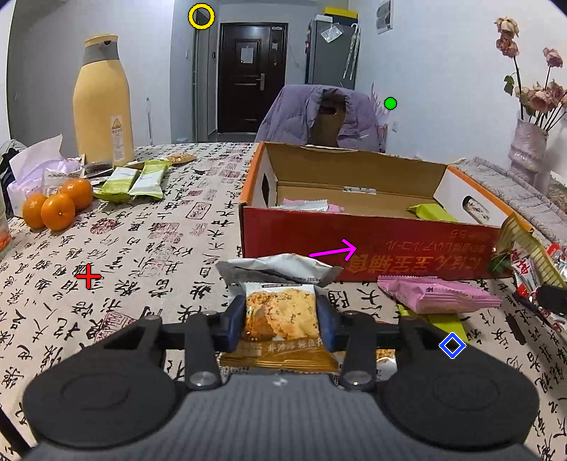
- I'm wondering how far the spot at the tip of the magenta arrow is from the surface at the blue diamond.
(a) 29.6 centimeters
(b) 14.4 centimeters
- (b)
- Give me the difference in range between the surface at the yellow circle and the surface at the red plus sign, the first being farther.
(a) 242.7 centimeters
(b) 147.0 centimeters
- (a)
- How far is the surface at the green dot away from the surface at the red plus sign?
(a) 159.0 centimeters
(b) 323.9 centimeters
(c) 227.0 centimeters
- (c)
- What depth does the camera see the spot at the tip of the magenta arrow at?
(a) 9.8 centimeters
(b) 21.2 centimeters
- (b)
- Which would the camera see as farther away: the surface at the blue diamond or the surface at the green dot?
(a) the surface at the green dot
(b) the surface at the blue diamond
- (a)
